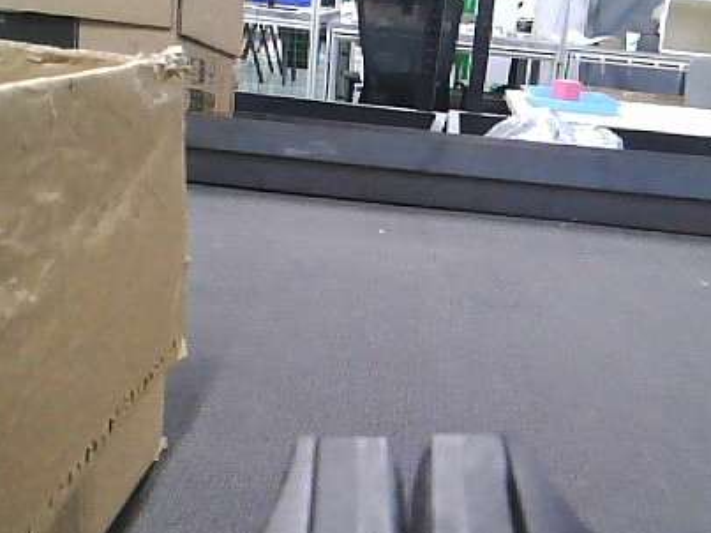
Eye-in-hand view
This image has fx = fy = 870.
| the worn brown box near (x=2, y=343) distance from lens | 9.5 in |
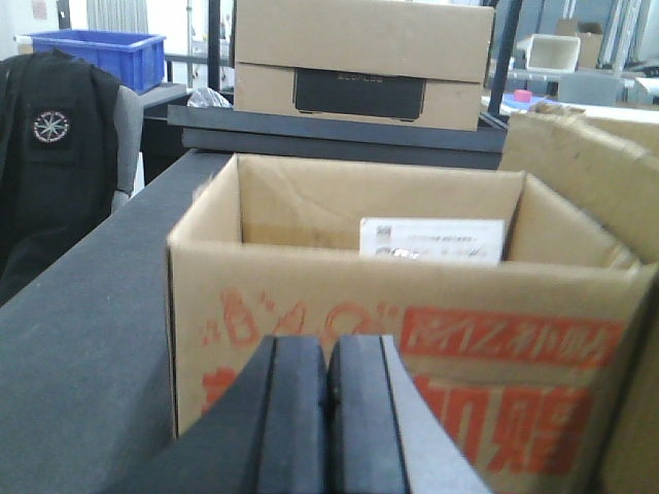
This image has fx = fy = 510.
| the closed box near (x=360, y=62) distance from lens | 36.0 in |
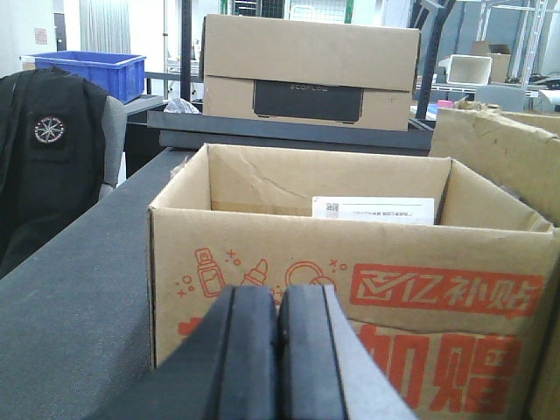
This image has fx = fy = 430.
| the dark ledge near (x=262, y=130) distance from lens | 38.2 in |
